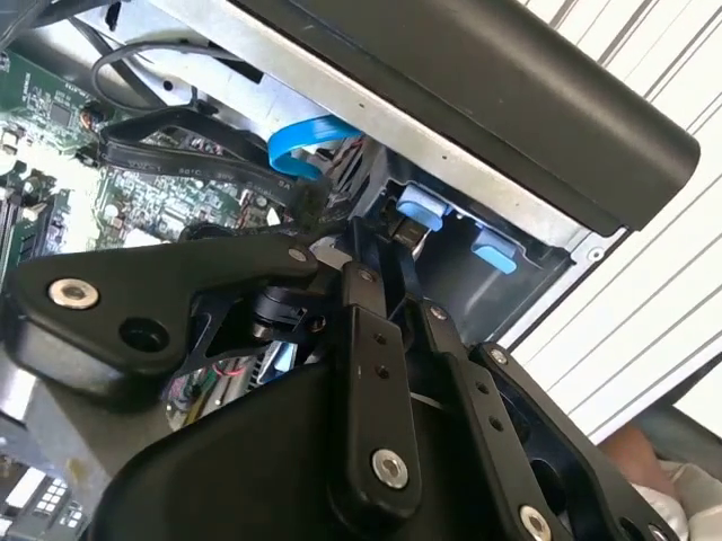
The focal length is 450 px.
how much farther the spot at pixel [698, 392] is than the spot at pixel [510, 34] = 16.5 in
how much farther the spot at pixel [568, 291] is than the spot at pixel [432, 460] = 2.9 in
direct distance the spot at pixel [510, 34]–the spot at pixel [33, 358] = 5.0 in
